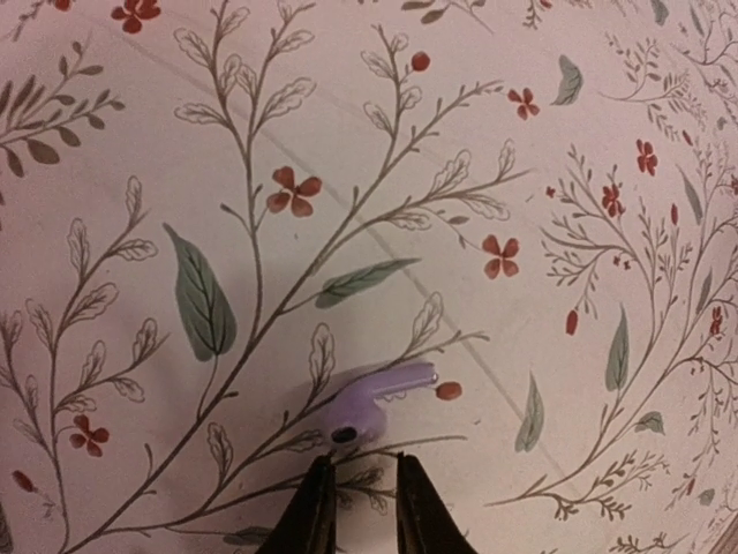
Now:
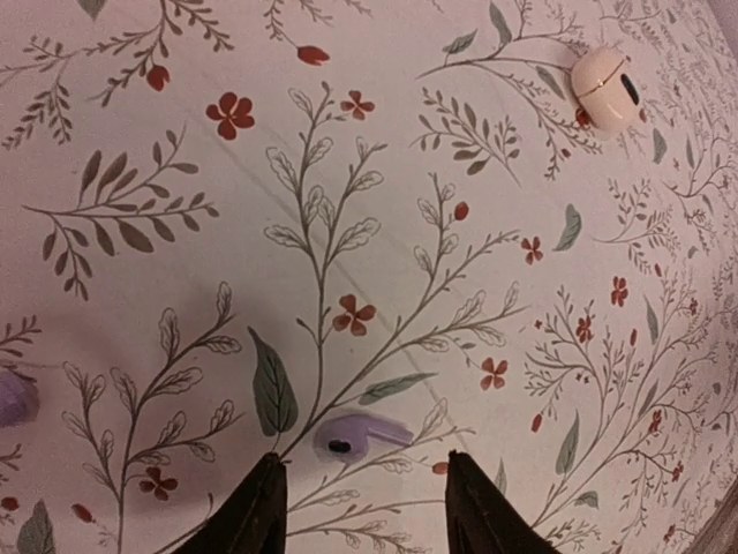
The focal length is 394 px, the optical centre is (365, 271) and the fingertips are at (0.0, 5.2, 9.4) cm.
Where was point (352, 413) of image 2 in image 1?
[309, 322]
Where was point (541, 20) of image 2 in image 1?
out of view
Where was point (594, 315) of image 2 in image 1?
[621, 184]
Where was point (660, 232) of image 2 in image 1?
[680, 96]
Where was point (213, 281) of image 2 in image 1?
[122, 178]
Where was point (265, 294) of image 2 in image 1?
[181, 182]
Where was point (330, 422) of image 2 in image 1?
[281, 335]
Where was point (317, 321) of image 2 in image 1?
[247, 204]
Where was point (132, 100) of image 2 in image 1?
[40, 27]
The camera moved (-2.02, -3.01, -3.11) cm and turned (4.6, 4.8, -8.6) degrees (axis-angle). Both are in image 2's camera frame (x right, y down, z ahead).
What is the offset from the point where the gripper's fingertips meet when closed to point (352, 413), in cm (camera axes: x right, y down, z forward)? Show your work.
Match in image 1: (309, 322)
Lens distortion: small
With the camera's turn undone = (309, 322) rotated by (-4.6, -4.8, 8.6) degrees = (264, 344)
Parallax in x = 264 − 352 = -88 px
Pixels from centre = 264 − 365 = -101 px
Depth = (focal length × move right − pixels from centre × move ahead) ÷ parallax = (394 × (-2.02) − (-101) × (-3.11)) ÷ (-88) = (-795.88 − 314.11) ÷ (-88) = -1109.99 ÷ (-88) = 12.6 cm
Right of the camera ≈ -0.4 cm
Down from the camera ≈ 4.7 cm
From the fingertips = (right, down, depth) − fingertips = (-0.4, 4.7, 12.6) − (0.0, 5.2, 9.4) = (-0.4, -0.5, 3.2) cm
If I closed now, would that point be between the fingertips? no
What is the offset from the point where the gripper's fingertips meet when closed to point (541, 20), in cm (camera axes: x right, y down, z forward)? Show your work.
Match in image 1: out of view, so can't triangulate
Depth ≈ 17.8 cm
Right of the camera ≈ 10.0 cm
Down from the camera ≈ -14.3 cm
From the fingertips = (right, down, depth) − fingertips = (10.0, -14.3, 17.8) − (0.0, 5.2, 9.4) = (10.0, -19.5, 8.4) cm
If I closed now, would that point be between the fingertips? no
